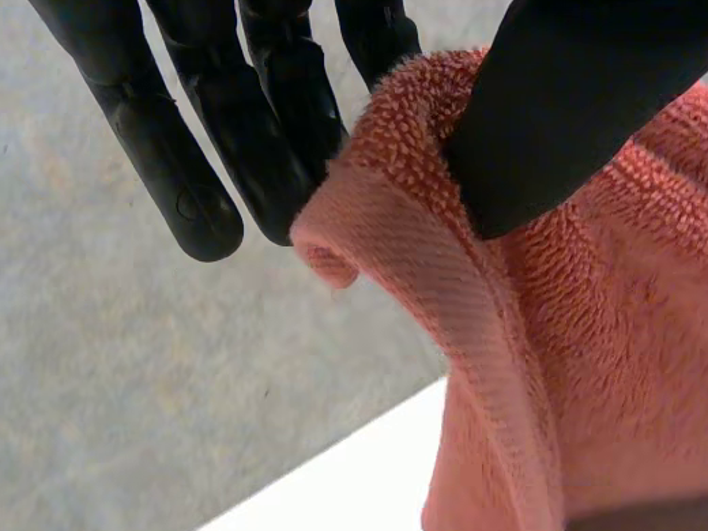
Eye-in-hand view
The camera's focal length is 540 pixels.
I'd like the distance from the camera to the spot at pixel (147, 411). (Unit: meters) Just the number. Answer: 0.619
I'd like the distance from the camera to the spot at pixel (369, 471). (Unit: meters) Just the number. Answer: 0.582
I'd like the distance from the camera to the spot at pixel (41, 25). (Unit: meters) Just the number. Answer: 0.589
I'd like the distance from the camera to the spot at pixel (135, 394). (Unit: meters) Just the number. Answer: 0.615
